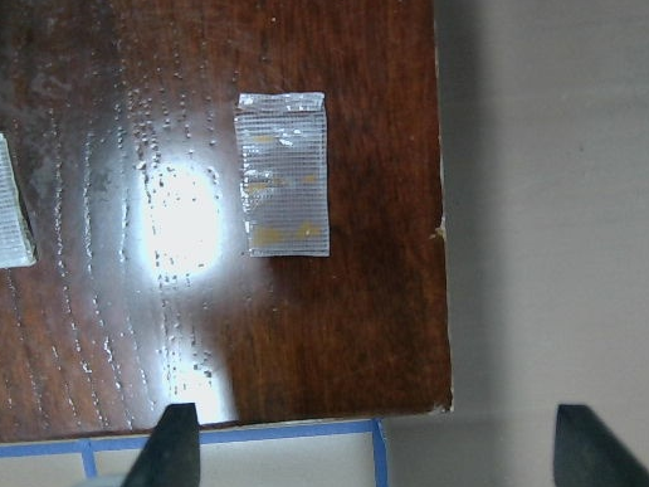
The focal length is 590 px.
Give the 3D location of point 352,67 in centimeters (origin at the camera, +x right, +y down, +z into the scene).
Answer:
(1.0, -6.3, 21.0)

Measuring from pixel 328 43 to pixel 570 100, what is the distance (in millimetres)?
258

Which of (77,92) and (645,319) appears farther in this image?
(645,319)

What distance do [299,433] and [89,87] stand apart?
1.109 ft

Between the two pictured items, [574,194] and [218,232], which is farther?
[574,194]

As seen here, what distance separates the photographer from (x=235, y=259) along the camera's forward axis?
9.07 inches

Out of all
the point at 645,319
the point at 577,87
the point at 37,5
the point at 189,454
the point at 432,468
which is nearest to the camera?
the point at 189,454

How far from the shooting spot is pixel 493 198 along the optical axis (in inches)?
16.62

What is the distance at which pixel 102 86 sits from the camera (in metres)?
0.217

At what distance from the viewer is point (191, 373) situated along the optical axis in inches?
9.56

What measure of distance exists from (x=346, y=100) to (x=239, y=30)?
4.6 centimetres

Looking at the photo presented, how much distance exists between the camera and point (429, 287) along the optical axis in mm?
229

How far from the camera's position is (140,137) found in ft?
0.725

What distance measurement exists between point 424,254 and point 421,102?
0.057 meters

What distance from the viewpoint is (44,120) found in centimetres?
22.0

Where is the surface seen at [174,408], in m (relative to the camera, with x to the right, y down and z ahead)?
(-0.034, 0.038, 0.135)

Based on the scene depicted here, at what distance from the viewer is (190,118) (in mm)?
218

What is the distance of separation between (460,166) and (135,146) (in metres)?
0.259

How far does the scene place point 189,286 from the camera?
23.4 cm

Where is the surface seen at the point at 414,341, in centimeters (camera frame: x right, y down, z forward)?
(3.6, 3.9, 23.4)

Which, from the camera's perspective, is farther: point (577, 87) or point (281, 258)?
point (577, 87)

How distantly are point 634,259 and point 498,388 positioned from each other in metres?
0.139

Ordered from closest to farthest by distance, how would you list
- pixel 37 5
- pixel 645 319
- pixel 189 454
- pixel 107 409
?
pixel 189 454
pixel 37 5
pixel 107 409
pixel 645 319
